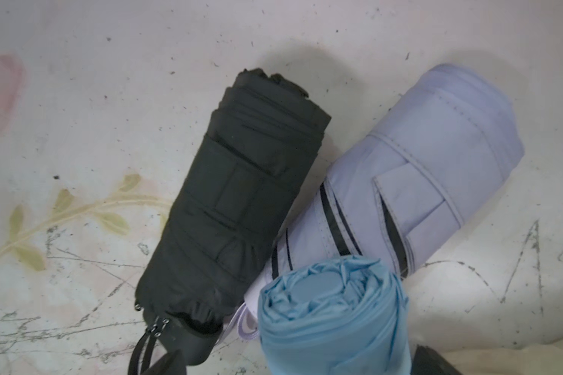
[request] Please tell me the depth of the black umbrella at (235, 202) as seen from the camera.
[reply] Around 124 millimetres.
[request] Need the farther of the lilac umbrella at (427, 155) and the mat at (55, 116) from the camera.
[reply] The mat.
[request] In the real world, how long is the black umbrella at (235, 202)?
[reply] Around 154 millimetres.
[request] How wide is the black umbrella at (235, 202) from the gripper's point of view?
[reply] Around 55 millimetres.
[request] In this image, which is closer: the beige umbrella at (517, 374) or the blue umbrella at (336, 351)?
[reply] The blue umbrella.
